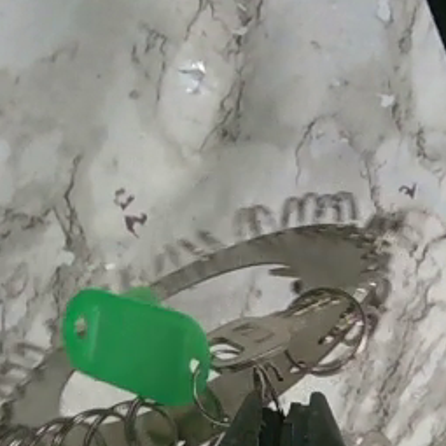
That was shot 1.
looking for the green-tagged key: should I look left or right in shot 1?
left
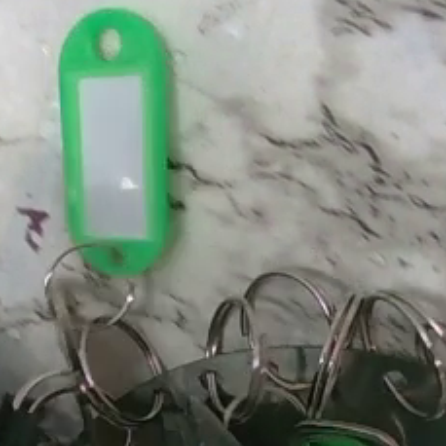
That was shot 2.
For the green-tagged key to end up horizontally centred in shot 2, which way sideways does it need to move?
right
